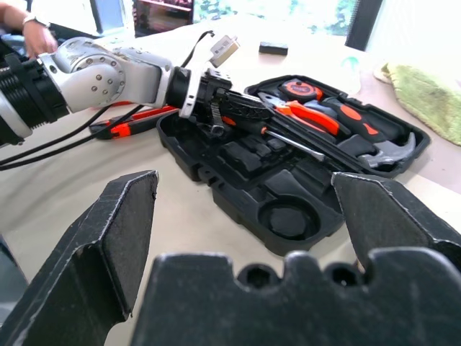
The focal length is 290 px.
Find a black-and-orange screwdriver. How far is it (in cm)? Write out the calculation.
Pixel: (256, 127)
Edge pixels: (234, 119), (323, 154)
Apparent span = √((323 - 234)² + (154 - 119)²) = 96 px
Actual span ≈ 11.5 cm
Depth = focal length × actual span / apparent span = 290 × 11.5 / 96 = 34.7 cm
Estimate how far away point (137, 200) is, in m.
0.08
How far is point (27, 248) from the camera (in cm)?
24.7
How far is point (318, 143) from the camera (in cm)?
33.1
